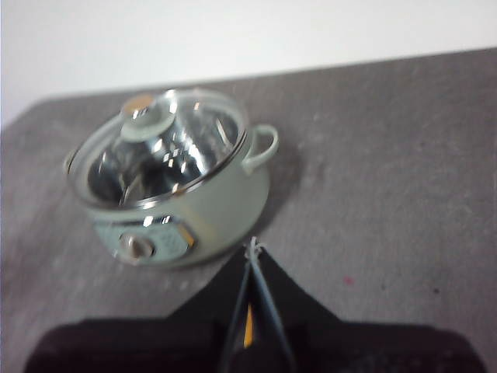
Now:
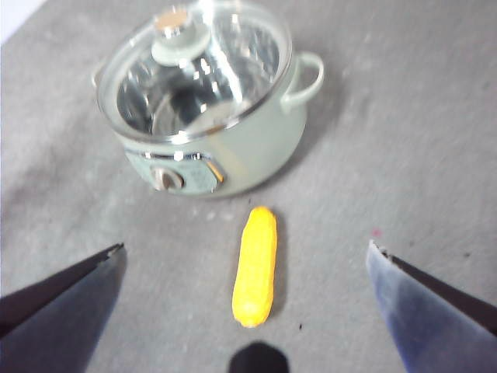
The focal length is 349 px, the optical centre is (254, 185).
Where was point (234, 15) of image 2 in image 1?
[196, 103]
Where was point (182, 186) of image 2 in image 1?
[152, 254]
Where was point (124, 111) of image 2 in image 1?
[95, 189]
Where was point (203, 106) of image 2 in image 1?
[173, 185]
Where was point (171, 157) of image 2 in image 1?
[140, 223]
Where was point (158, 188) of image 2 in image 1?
[128, 260]
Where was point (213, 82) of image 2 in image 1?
[182, 163]
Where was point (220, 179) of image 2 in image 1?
[190, 243]
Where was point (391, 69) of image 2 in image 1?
[340, 139]
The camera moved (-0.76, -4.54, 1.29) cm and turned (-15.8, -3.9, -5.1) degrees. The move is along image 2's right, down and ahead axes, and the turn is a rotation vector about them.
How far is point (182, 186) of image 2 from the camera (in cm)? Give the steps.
Same point in image 1: (152, 254)
Lens distortion: small
Corrected for the turn = (152, 254) rotated by (15.8, 3.9, 5.1) degrees = (177, 149)
Disparity in y = 149 − 186 = -37 px
Pixels from centre = 149 − 185 = -36 px
Depth = (focal length × move down − pixels from centre × move ahead) / disparity = (349 × (-4.54) − (-36) × 1.29) / (-37) = (-1584.46 − (-46.44)) / (-37) = -1538.02 / (-37) = 41.6 cm
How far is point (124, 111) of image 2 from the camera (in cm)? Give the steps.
Same point in image 1: (95, 189)
Lens distortion: small
Corrected for the turn = (95, 189) rotated by (15.8, 3.9, 5.1) degrees = (122, 78)
Disparity in y = 78 − 111 = -33 px
Pixels from centre = 78 − 185 = -107 px
Depth = (focal length × move down − pixels from centre × move ahead) / disparity = (349 × (-4.54) − (-107) × 1.29) / (-33) = (-1584.46 − (-138.03)) / (-33) = -1446.43 / (-33) = 43.8 cm
